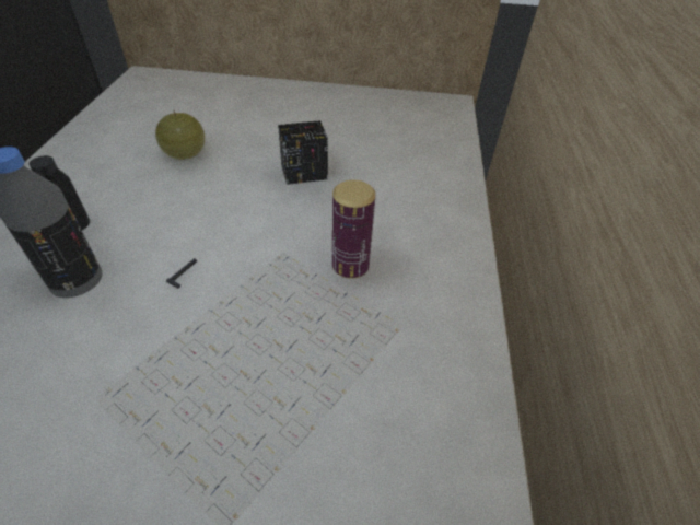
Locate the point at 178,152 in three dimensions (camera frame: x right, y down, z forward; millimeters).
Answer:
(-294, -189, 783)

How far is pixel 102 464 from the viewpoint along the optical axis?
17.70 inches

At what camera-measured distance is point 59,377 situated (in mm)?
513

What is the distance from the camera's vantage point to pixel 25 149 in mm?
954

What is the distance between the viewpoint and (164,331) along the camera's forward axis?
56.1 centimetres

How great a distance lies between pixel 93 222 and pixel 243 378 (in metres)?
0.377

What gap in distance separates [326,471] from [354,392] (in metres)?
0.092

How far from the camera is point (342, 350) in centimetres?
55.1

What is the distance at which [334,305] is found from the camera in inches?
23.57

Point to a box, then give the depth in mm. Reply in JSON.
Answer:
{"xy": [303, 152], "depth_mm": 742}

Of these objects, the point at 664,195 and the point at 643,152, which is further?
the point at 643,152

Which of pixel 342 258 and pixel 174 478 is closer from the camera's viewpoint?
pixel 174 478

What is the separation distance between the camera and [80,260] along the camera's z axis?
57.2 centimetres

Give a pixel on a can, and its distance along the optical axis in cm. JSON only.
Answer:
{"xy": [352, 228], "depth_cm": 56.1}

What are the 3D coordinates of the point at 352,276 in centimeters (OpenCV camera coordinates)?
(0.4, 1.9, 62.4)

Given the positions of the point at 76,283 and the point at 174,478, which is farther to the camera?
the point at 76,283

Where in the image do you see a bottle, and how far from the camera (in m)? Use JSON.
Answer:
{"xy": [45, 229], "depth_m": 0.517}

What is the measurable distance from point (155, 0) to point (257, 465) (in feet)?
3.218

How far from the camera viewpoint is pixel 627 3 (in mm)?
544

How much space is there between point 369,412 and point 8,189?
45.6 centimetres
